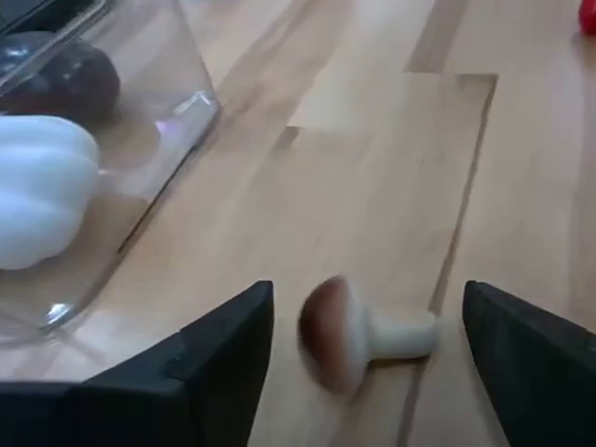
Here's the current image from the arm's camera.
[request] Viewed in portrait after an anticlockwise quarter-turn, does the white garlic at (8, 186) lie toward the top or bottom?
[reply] bottom
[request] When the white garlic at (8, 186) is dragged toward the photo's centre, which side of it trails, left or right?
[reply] left
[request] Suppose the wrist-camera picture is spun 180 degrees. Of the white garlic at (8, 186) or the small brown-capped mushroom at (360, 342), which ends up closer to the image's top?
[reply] the small brown-capped mushroom
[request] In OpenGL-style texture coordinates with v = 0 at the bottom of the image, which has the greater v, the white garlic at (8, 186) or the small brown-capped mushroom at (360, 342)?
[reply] the white garlic
